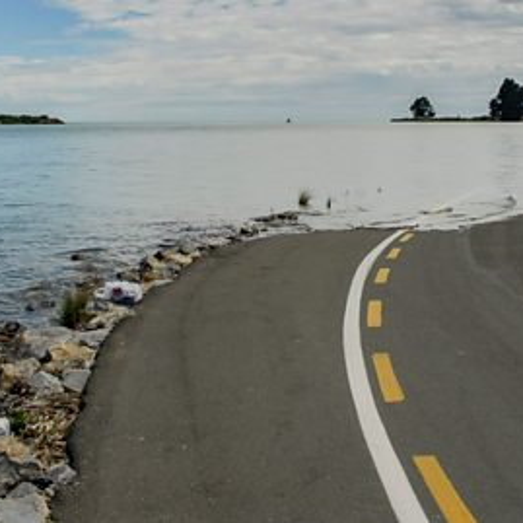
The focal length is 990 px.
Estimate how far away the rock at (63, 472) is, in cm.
616.8
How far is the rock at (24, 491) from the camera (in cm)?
596.5
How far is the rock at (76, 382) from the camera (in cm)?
869.5
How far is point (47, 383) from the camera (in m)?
8.719
